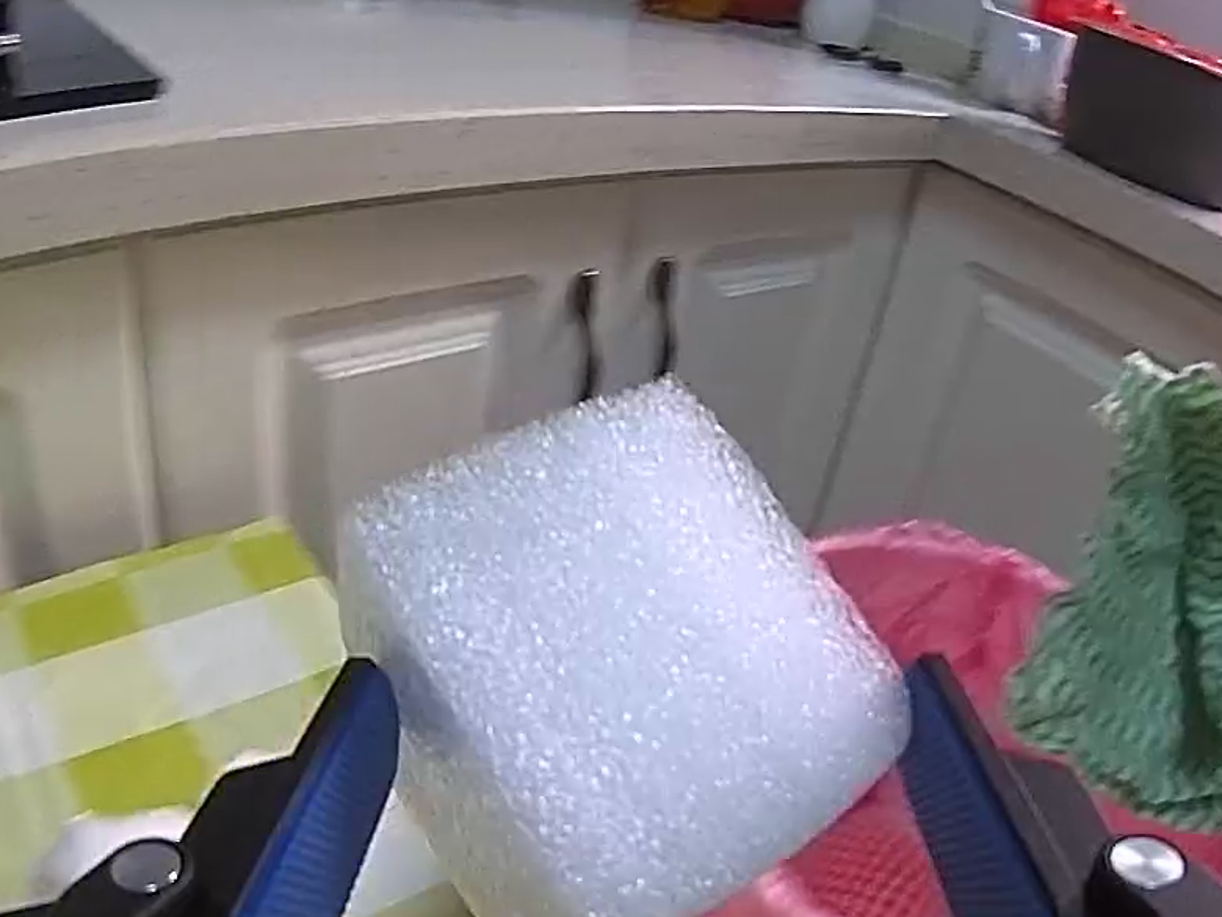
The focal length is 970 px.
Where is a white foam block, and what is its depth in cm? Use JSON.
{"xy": [647, 695], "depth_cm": 10.3}
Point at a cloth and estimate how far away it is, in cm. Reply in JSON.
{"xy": [1203, 723], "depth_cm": 22.4}
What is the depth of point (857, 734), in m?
0.111
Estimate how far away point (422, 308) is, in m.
0.514
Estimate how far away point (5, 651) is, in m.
0.352
